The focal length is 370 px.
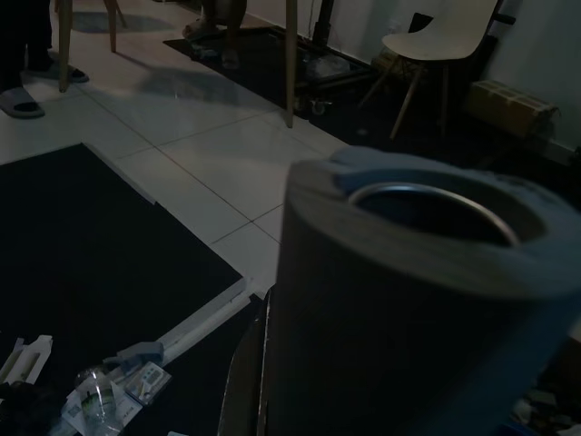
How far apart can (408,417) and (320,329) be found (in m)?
0.037

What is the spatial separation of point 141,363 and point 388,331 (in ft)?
2.482

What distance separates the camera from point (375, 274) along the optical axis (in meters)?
0.073

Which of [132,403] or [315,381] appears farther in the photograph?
[132,403]

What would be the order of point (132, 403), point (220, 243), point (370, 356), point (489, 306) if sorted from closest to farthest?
point (489, 306) < point (370, 356) < point (132, 403) < point (220, 243)

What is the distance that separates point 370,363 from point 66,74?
184.8cm

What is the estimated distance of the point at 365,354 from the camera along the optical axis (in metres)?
0.096

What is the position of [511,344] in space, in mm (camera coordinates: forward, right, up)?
(71, 42, -24)

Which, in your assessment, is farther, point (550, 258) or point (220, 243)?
point (220, 243)

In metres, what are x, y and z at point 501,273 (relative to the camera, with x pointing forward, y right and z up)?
(0.073, 0.041, -0.011)

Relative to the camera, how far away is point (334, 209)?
8.0 centimetres

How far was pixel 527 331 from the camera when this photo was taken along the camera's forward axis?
69mm

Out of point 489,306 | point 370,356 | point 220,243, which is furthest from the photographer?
point 220,243

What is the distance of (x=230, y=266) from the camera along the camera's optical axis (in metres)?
0.979

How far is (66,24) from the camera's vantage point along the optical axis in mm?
1413

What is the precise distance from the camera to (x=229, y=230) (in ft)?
3.601

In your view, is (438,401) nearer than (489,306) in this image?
No

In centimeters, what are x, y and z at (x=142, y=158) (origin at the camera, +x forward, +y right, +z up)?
(129.1, -52.5, 20.7)

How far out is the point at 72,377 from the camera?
2.282 feet

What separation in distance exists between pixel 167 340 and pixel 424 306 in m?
0.810

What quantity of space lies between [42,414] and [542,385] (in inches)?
38.93

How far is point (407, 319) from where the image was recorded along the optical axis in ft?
0.232
